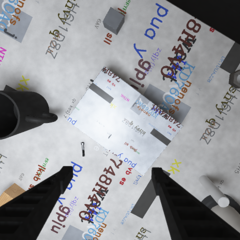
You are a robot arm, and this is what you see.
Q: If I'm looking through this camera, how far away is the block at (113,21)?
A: 12.9 in.
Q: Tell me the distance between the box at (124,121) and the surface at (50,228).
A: 12.4 in.
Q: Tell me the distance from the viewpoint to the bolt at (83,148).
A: 15.3 in.
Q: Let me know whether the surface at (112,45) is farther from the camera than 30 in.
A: No.
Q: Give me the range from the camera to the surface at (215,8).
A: 28.0 in.
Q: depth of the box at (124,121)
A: 12.9 in.
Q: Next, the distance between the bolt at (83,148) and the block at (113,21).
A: 10.1 in.
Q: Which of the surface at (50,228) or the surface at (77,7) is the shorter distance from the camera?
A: The surface at (77,7).
